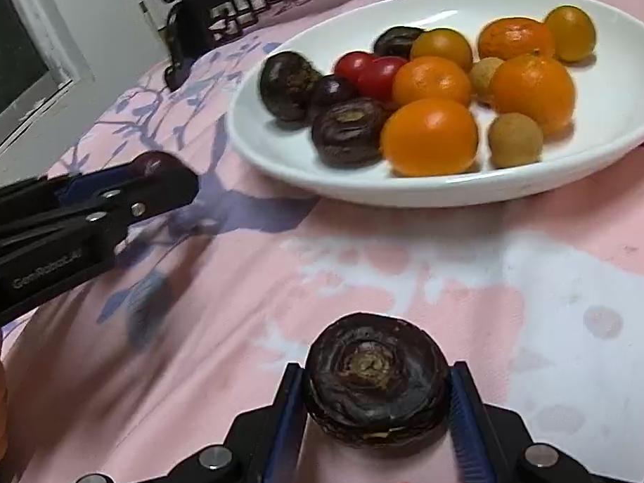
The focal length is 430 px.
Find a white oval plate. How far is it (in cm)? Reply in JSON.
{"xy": [626, 90], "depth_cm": 19.5}
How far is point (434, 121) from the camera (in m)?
0.162
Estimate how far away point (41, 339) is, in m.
0.203
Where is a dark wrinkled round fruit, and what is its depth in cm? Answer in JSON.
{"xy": [376, 385], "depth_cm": 10.9}
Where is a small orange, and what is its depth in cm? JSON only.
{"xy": [430, 135], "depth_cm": 16.2}
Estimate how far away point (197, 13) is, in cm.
43.3
